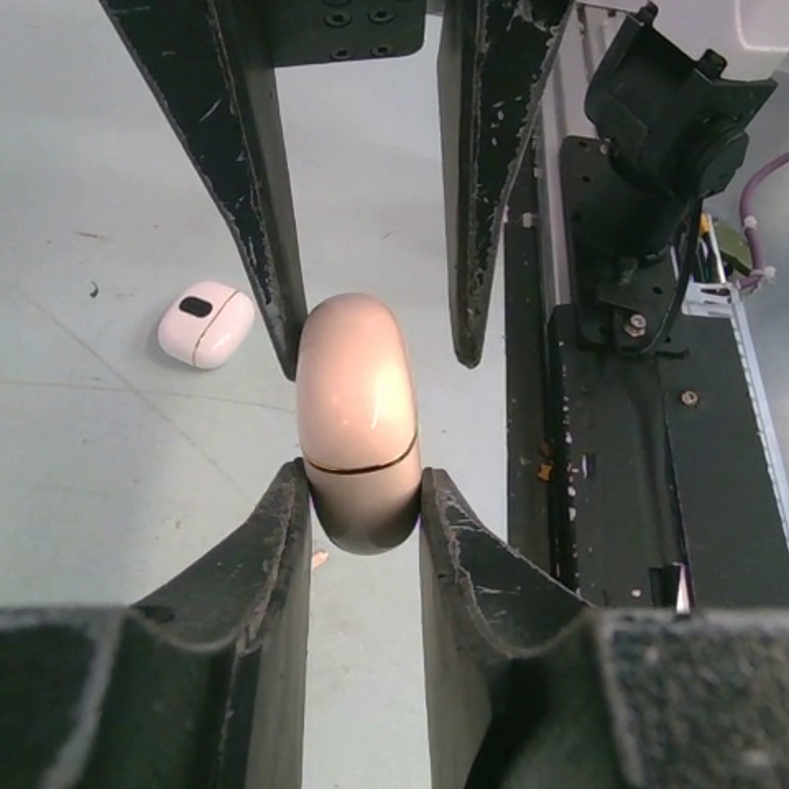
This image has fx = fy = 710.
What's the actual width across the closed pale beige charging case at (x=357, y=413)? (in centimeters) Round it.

2

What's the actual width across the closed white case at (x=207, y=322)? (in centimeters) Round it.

5

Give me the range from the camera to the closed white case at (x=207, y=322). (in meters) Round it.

0.39

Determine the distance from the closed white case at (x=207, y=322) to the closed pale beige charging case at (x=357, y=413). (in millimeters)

284

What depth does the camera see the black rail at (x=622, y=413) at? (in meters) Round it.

0.41

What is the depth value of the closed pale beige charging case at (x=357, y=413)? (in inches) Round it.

5

